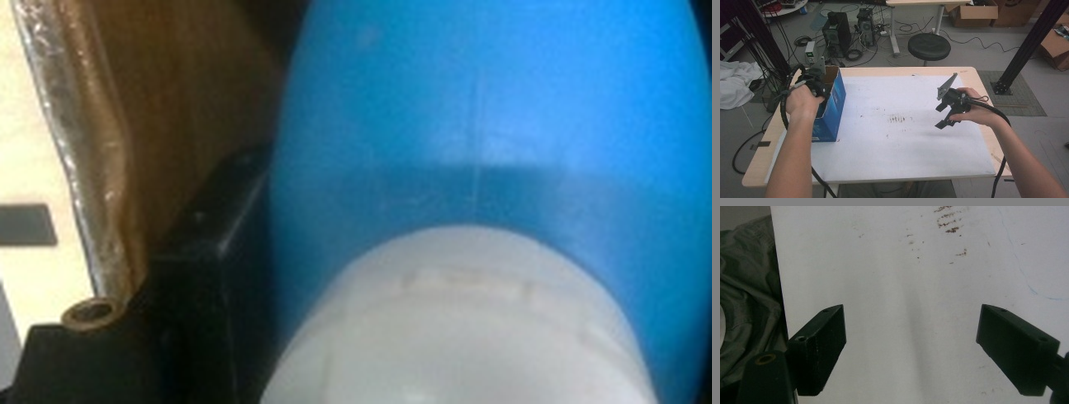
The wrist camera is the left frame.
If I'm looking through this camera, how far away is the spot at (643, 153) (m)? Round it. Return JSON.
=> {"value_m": 0.07}
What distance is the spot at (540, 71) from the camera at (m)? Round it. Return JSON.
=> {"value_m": 0.07}
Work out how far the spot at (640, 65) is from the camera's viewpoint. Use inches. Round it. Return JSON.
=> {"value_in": 3}
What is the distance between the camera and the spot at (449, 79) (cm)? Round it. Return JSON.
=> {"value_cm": 7}
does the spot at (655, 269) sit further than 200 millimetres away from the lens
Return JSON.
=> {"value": false}
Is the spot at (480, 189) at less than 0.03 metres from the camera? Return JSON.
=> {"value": false}
